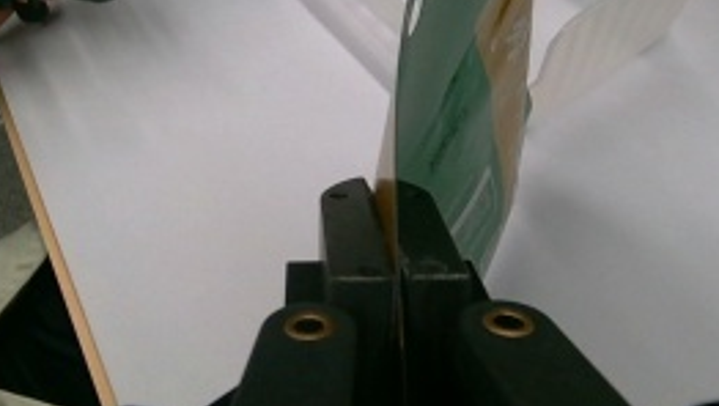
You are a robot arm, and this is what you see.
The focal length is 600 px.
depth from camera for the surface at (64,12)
459mm
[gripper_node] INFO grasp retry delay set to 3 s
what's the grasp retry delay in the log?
The grasp retry delay is 3 s.
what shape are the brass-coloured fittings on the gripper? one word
Round
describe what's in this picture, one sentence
A black two-jaw gripper is holding a thin, flat green and tan item upright above a white tabletop with a wood-coloured edge.
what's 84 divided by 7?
84 divided by 7 is 12.
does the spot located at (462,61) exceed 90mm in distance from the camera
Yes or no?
yes
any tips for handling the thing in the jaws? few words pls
Grip gently, avoid bending it
